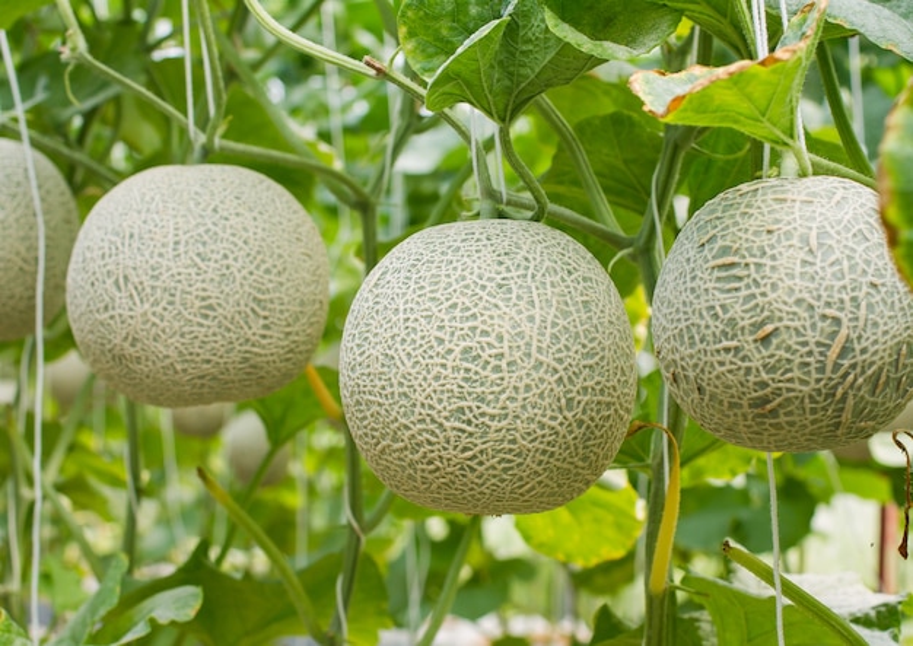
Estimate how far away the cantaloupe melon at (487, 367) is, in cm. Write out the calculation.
Opposite edges: (339, 367), (636, 367)
Real size ≈ 17.1 cm
Apparent size = 636 − 339 = 297 px
Focal length ≈ 1020 px
Distance = focal length × real size ÷ apparent size = 1020 × 17.1 ÷ 297 = 58.7 cm
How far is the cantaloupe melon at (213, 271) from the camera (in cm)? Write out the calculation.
Opposite edges: (66, 285), (329, 285)
Real size ≈ 19.7 cm
Apparent size = 329 − 66 = 263 px
Distance = focal length × real size ÷ apparent size = 1020 × 19.7 ÷ 263 = 76.4 cm
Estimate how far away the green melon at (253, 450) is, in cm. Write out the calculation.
Opposite edges: (247, 409), (247, 483)
Real size ≈ 11.8 cm
Apparent size = 483 − 409 = 74 px
Distance = focal length × real size ÷ apparent size = 1020 × 11.8 ÷ 74 = 162.6 cm
